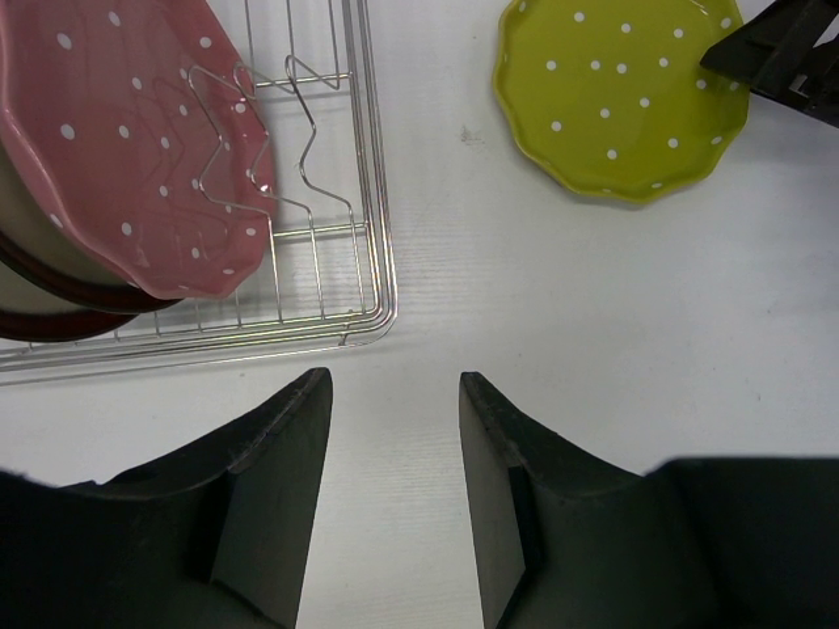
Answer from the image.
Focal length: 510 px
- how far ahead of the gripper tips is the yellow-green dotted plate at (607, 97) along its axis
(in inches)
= 11.7
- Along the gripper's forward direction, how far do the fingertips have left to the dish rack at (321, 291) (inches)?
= 7.1
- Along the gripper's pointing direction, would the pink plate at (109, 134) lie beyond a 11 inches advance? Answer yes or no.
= No
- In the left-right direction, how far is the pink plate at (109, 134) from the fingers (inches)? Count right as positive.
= -5.8
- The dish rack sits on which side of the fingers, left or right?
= left
